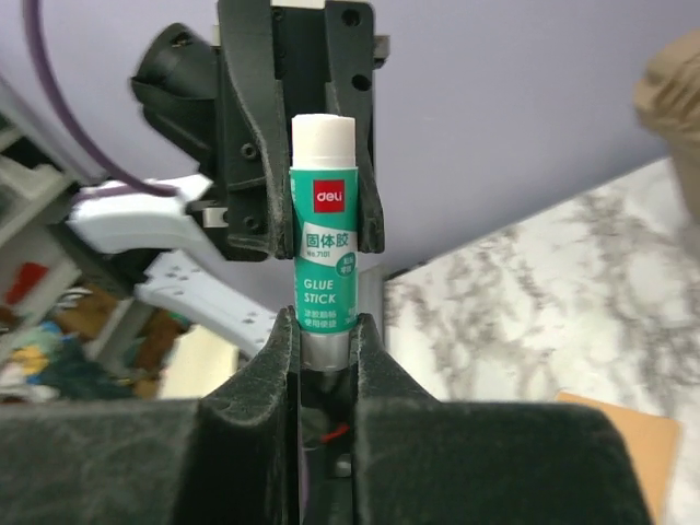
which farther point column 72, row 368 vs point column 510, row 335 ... point column 72, row 368
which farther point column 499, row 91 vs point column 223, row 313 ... point column 499, row 91
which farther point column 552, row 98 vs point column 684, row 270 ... point column 552, row 98
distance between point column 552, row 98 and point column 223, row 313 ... 537 mm
